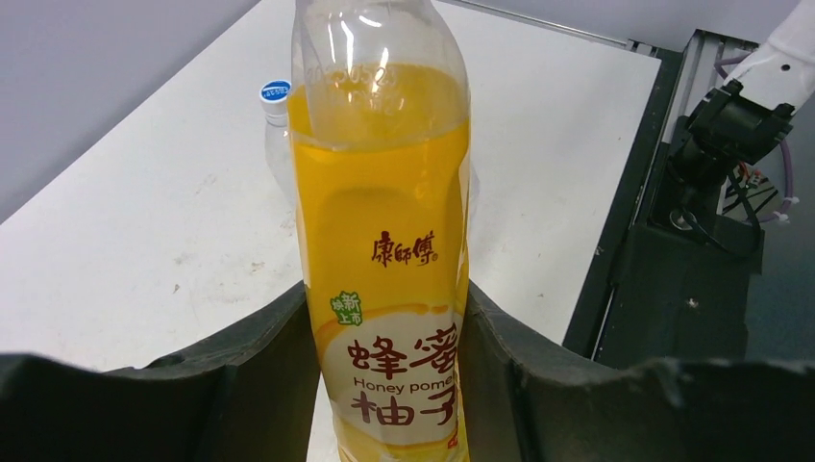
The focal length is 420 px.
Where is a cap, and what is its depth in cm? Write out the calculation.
Position in the image: (276, 89)
Edges: (275, 81), (275, 117)
Apparent size = 117 - 81 = 36 px
Physical size ≈ 3.0 cm
Distance from the camera = focal length × physical size / apparent size = 420 × 3.0 / 36 = 35.0 cm
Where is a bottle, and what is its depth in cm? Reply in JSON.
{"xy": [381, 91], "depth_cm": 8.0}
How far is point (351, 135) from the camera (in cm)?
8.2
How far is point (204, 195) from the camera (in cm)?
55.6
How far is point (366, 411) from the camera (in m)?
0.111
